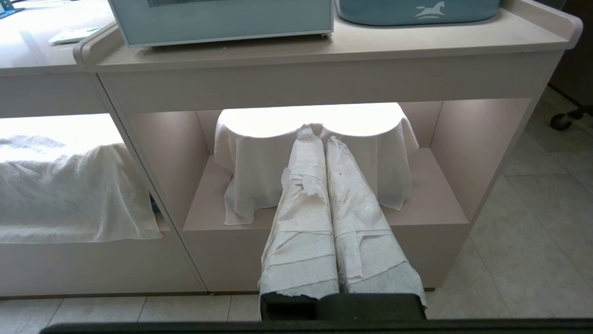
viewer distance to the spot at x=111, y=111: 61 cm.
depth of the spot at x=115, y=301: 114 cm.
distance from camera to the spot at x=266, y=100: 59 cm.
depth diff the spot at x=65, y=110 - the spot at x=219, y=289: -49 cm.
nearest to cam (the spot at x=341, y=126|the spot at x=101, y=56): The spot at x=101, y=56.
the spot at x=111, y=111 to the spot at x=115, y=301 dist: 87 cm.
